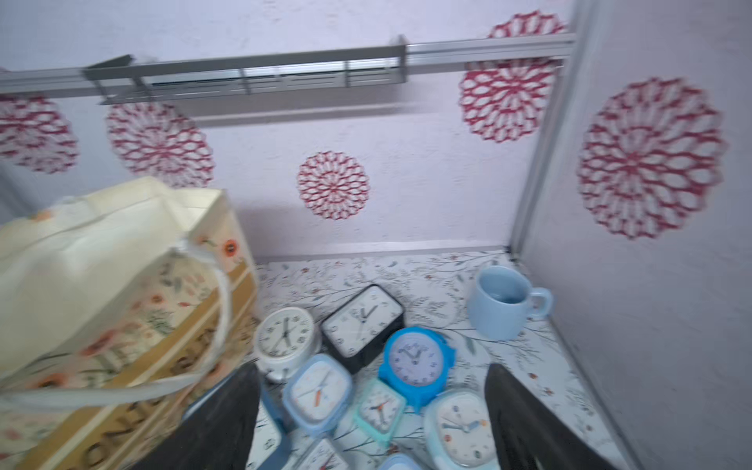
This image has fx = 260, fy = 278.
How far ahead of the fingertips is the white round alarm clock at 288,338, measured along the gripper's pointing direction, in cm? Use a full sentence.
Projected onto the approach axis, the distance from the fingertips to the white round alarm clock at 288,338 comes to 26.1 cm.

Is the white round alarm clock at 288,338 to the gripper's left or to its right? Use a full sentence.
Compared with the jaws, the white round alarm clock at 288,338 is off to the left.

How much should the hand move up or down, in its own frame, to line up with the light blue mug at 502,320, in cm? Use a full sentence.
The up/down offset of the light blue mug at 502,320 from the tool axis, in the gripper frame, is 23.5 cm down.

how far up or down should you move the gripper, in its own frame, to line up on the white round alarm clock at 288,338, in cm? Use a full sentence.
The up/down offset of the white round alarm clock at 288,338 from the tool axis, in the gripper's frame, is 26.4 cm down.

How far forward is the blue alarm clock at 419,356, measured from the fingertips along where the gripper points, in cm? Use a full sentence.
Along the tool axis, the blue alarm clock at 419,356 sits beyond the tool tip by 23.7 cm.

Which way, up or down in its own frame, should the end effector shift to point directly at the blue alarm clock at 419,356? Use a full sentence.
In the gripper's own frame, pointing straight at the blue alarm clock at 419,356 requires the gripper to move down.

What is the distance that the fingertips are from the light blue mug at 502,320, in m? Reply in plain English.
Straight-line range from the fingertips to the light blue mug at 502,320: 0.419 m.

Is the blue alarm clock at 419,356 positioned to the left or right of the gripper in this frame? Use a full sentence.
The blue alarm clock at 419,356 is positioned to the gripper's right.

